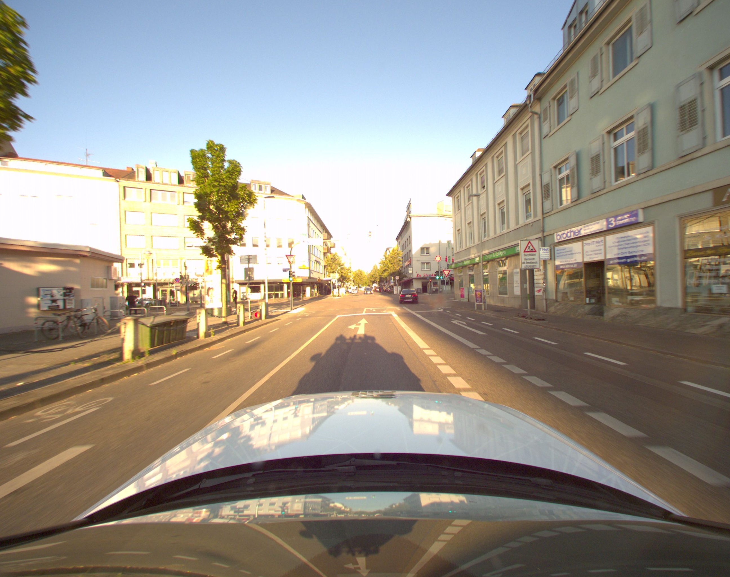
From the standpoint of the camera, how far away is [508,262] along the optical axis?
17.7m

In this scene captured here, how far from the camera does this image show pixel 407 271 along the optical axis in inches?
2672

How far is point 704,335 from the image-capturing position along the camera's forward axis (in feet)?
23.2

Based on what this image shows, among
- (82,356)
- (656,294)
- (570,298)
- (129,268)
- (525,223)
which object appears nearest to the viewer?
(82,356)

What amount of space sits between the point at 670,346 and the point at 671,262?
368 centimetres

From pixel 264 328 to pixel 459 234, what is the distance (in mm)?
22083

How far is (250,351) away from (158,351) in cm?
258

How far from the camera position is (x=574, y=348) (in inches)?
268

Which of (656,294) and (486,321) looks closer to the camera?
(656,294)

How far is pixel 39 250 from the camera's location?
490 inches

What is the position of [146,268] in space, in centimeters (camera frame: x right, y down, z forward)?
(-3019, -250, 3690)

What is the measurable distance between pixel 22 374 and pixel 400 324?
1003 cm

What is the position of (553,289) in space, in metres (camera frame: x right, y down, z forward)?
(9.08, 0.11, 13.51)

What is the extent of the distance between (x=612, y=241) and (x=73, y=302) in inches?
947

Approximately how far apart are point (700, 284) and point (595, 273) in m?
5.80

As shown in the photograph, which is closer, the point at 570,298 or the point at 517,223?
the point at 570,298

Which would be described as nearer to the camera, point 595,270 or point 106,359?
point 106,359

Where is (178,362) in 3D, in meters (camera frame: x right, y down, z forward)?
(-4.80, 1.87, 6.86)

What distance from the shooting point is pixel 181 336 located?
9242mm

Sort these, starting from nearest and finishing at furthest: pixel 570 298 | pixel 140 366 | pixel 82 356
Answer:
pixel 140 366, pixel 82 356, pixel 570 298

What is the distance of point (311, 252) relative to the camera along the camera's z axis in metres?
50.2

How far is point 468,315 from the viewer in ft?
48.3

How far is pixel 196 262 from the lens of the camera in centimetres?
3935
